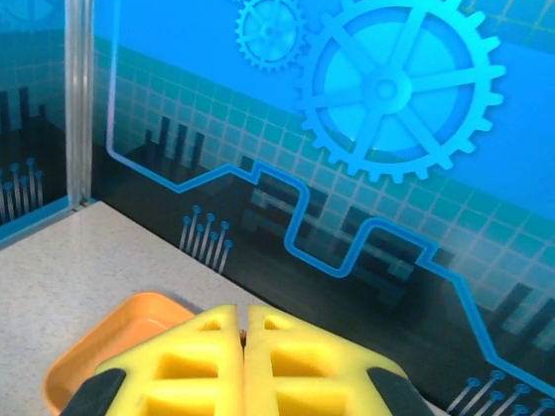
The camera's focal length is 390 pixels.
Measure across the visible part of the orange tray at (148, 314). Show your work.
True size: about 23.4 cm
Edge pixels: (43, 392), (170, 300)
Size in the image = sqrt((170 - 43)^2 + (392 - 300)^2) = 157 px
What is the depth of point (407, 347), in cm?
69.5
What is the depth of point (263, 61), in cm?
64.6
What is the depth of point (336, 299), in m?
0.74
